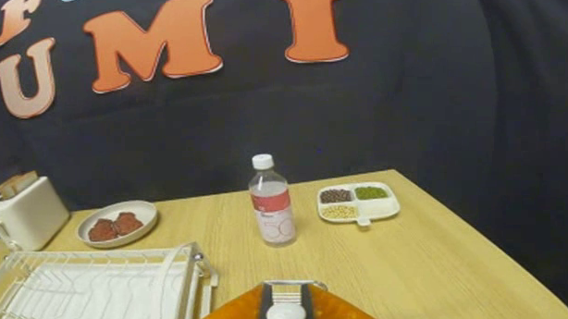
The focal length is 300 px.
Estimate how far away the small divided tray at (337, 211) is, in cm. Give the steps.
Actual size: about 16.5 cm
Edge pixels: (317, 206), (396, 198)
Size in pixels = sqrt((396 - 317)^2 + (206 - 198)^2) = 79 px
Depth = focal length * actual size / size in pixels = 300 * 16.5 / 79 = 62.7 cm
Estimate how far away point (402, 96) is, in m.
0.733
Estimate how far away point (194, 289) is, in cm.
38.7
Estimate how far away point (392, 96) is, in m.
0.739
